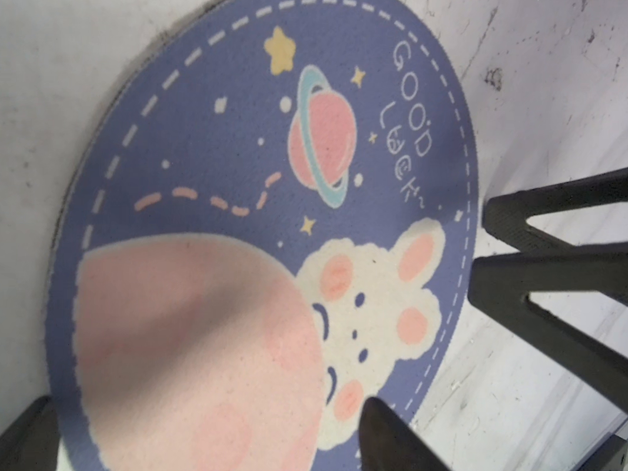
- camera-to-point x=29, y=336 distance: 0.079 m
- lens-to-point x=271, y=252 distance: 0.118 m
- foreground pick, point x=509, y=418 vs point x=44, y=50: point x=44, y=50
- point x=63, y=0 vs point x=461, y=198 farther: point x=461, y=198
